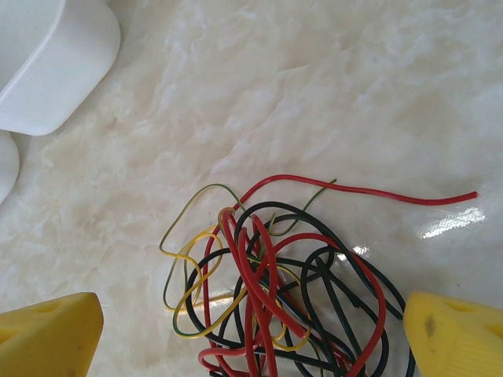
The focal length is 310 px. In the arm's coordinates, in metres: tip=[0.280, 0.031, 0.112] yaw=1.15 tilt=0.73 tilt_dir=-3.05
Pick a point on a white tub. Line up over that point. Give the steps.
White tub: at (58, 43)
Going straight down, the gripper lands at: (319, 277)
Gap right in the picture: about -0.169 m
Gap up in the picture: about 0.163 m
Picture right, in the arm's axes = (cos(yaw), sin(yaw)) = (cos(1.15), sin(1.15)) = (0.408, 0.913)
Picture up, in the arm's axes = (-sin(yaw), cos(yaw)) = (-0.913, 0.408)
Move = gap right * picture right + gap up * picture up = -0.169 * (0.408, 0.913) + 0.163 * (-0.913, 0.408) = (-0.218, -0.088) m
New position = tip + move = (0.280, 0.031) + (-0.218, -0.088) = (0.062, -0.057) m
Length of the move = sqrt((-0.218)^2 + (-0.088)^2) = 0.235 m
Lined up already (within 0.02 m)? 0.235 >= 0.02, so no
